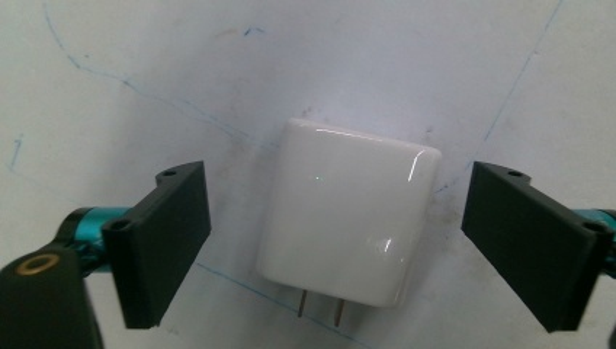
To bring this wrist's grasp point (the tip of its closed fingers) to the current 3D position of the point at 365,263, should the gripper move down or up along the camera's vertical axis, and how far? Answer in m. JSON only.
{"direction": "down", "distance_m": 0.019}

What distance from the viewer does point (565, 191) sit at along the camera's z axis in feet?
0.363

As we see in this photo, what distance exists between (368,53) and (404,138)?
3.3 cm

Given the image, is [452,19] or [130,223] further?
[452,19]

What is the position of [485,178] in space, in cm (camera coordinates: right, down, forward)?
(4.8, 0.1, 8.5)

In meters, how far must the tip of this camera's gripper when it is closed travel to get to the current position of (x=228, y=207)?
0.041

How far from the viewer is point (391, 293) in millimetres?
94

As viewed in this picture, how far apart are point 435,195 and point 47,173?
15.1 centimetres

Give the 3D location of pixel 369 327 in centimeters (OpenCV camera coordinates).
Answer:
(2.4, 5.9, 12.2)

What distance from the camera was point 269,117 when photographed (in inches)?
4.56

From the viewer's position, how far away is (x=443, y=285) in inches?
4.63

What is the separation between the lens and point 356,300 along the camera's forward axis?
95 millimetres

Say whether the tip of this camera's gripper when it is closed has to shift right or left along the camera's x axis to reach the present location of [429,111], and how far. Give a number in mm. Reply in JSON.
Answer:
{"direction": "right", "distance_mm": 33}

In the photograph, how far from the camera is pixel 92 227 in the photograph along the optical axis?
0.073m

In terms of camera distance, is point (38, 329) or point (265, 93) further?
point (265, 93)

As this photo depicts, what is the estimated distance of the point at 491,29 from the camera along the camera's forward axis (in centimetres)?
10.7

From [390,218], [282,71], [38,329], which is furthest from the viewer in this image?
[282,71]

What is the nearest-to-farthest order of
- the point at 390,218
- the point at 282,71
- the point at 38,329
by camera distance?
the point at 38,329 → the point at 390,218 → the point at 282,71

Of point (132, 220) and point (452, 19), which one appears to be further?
point (452, 19)

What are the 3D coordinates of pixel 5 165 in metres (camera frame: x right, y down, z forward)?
(-0.122, -0.004, 0.126)

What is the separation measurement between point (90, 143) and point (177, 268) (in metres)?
0.076

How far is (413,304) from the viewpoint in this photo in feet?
0.392

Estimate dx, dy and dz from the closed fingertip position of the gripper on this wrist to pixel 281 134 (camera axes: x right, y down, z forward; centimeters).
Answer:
(-2.0, -2.2, 0.3)

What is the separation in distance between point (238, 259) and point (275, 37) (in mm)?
84

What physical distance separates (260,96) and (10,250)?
12.3 centimetres

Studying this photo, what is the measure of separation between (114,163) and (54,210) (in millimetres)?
33

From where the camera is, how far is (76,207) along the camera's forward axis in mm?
126
